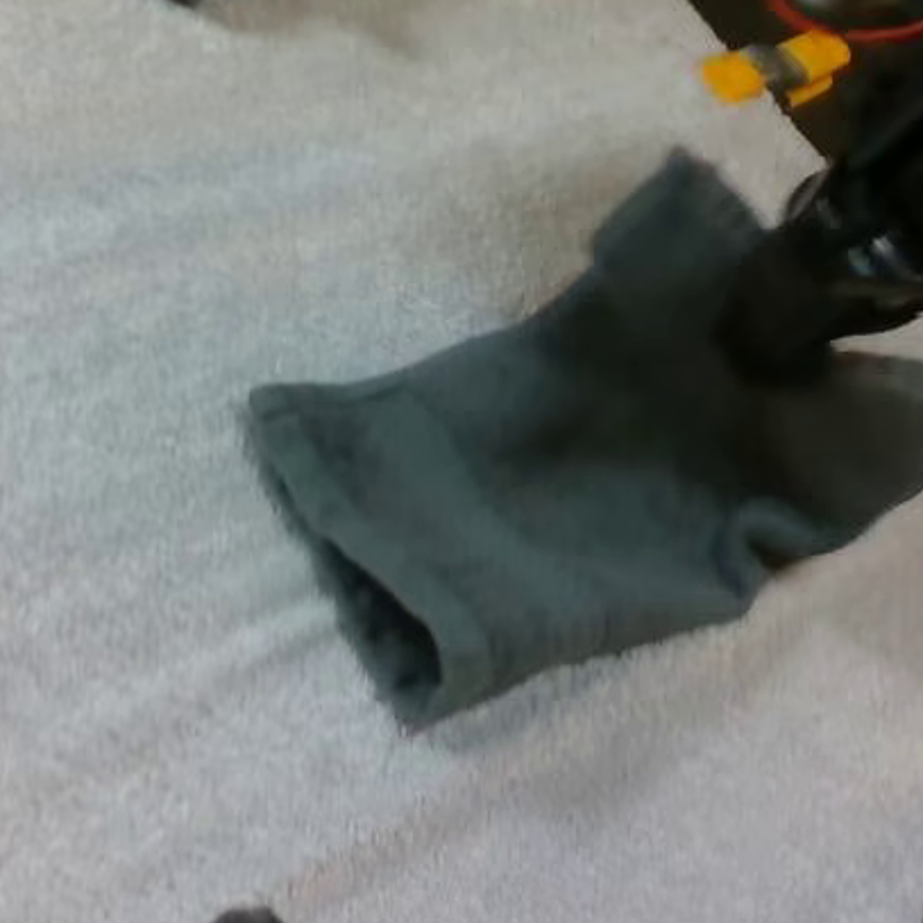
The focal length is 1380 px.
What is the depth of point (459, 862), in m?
0.416
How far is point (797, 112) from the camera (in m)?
0.684
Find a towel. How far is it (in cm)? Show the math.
Position in the image: (570, 490)
Opposite edges: (541, 311), (716, 621)
Span in pixels = sqrt((716 - 541)**2 + (621 - 311)**2) = 356 px
Real span ~ 13.3 cm
Depth = focal length * real span / span in pixels = 1380 * 13.3 / 356 = 51.6 cm
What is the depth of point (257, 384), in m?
0.456
